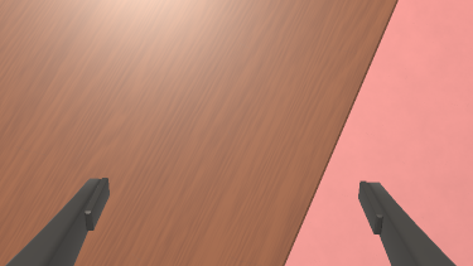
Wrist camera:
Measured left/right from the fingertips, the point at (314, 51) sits 65 millimetres right.
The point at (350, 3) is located 283 millimetres from the end effector's fingertips.
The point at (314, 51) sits 389 millimetres from the camera.
